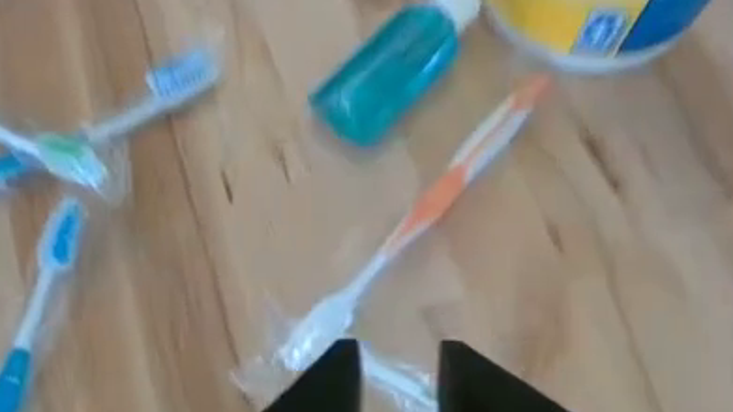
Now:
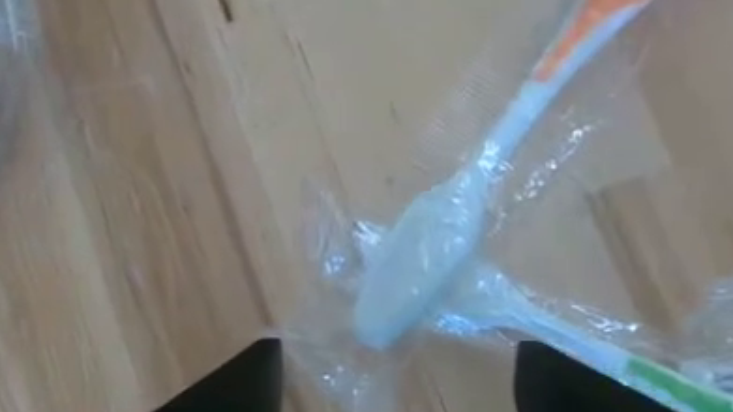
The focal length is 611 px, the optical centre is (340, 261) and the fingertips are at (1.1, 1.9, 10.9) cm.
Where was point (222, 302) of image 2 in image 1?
[211, 355]
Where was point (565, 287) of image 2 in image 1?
[402, 355]
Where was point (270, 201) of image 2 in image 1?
[243, 300]
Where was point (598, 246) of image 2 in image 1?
[422, 334]
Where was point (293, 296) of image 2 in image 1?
[252, 352]
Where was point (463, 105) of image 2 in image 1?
[349, 255]
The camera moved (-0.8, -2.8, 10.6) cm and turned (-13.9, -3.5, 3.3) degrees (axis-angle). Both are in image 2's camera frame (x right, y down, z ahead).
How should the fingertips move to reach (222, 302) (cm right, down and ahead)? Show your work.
Match in image 1: (211, 355)
Lens distortion: small
Corrected for the turn = (211, 355) rotated by (13.9, 3.5, -3.3) degrees = (252, 212)
Disparity in y = 212 - 302 = -90 px
Pixels from centre = 212 - 261 = -49 px
Depth = (focal length · move down - pixels from centre · move ahead) / disparity = (611 · (-2.8) - (-49) · 10.6) / (-90) = (-1710.8 - (-519.4)) / (-90) = -1191.4 / (-90) = 13.2 cm
Right of the camera = (x - centre x) · depth / focal length = (222 - 340) · 13.2 / 611 = -2.5 cm
Down from the camera = (y - centre y) · depth / focal length = (302 - 261) · 13.2 / 611 = 0.9 cm
From the fingertips = (right, down, depth) - fingertips = (-2.5, 0.9, 13.2) - (1.1, 1.9, 10.9) = (-3.6, -1.0, 2.3) cm
Between the fingers? no
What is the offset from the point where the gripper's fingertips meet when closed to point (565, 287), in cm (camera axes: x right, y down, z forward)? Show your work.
Match in image 1: (402, 355)
Lens distortion: small
Corrected for the turn = (402, 355) rotated by (13.9, 3.5, -3.3) degrees = (441, 201)
Disparity in x = 441 - 565 = -124 px
Pixels from centre = 441 - 340 = 101 px
Depth = (focal length · move right - pixels from centre · move ahead) / disparity = (611 · (-0.8) - 101 · 10.6) / (-124) = (-488.8 - 1070.6) / (-124) = -1559.4 / (-124) = 12.6 cm
Right of the camera = (x - centre x) · depth / focal length = (565 - 340) · 12.6 / 611 = 4.6 cm
Down from the camera = (y - centre y) · depth / focal length = (287 - 261) · 12.6 / 611 = 0.5 cm
From the fingertips = (right, down, depth) - fingertips = (4.6, 0.5, 12.6) - (1.1, 1.9, 10.9) = (3.5, -1.4, 1.7) cm
Between the fingers? no
